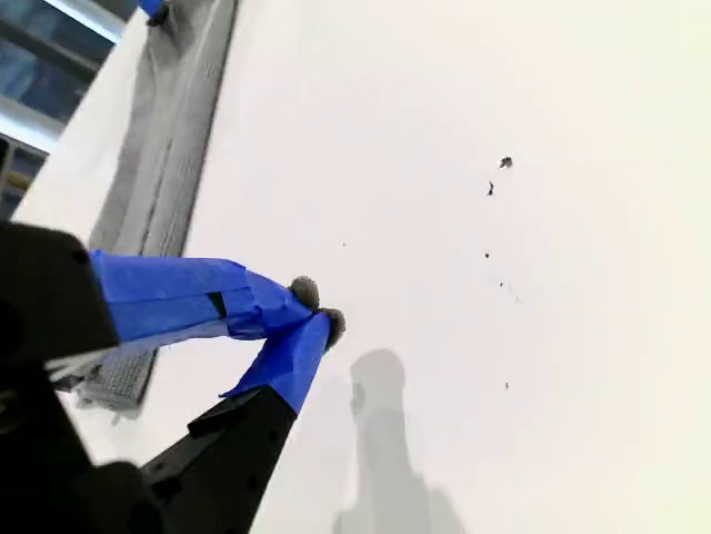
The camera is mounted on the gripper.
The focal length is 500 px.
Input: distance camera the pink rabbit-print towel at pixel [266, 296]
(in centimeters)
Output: not in frame
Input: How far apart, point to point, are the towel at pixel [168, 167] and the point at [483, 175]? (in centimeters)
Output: around 21.8 cm
